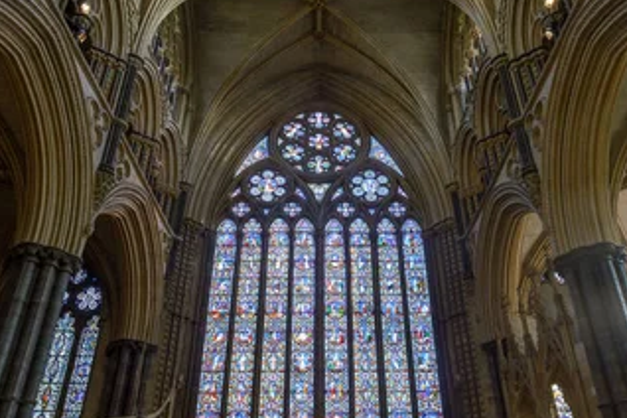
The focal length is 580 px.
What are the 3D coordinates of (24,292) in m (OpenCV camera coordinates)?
(-4.32, 1.25, 8.66)

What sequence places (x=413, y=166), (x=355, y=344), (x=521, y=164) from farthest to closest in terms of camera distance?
1. (x=413, y=166)
2. (x=355, y=344)
3. (x=521, y=164)

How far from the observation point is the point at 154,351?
44.4ft

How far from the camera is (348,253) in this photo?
17.1 metres

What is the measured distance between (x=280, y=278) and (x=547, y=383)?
8152mm

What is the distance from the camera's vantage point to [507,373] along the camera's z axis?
12.1 meters

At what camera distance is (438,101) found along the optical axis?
58.1ft

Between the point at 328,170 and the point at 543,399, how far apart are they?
1044cm

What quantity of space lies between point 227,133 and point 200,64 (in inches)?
91.3

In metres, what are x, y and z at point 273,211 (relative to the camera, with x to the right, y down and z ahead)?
(-1.25, 0.09, 17.95)

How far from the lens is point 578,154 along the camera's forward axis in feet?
29.8

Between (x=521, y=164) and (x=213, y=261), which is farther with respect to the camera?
(x=213, y=261)

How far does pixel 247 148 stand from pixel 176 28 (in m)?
4.36

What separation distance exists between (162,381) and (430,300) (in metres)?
7.31

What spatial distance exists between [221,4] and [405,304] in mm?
10613

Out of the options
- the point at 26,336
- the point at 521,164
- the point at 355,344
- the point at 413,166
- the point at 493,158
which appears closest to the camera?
the point at 26,336

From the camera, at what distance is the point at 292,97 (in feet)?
65.1

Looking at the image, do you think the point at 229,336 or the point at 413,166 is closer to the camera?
the point at 229,336

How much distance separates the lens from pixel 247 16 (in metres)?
18.0

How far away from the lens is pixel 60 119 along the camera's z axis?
959 centimetres

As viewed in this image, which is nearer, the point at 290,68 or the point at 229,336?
the point at 229,336

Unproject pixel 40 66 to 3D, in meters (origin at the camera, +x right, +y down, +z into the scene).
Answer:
(-4.31, -2.26, 9.12)

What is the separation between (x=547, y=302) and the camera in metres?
14.1
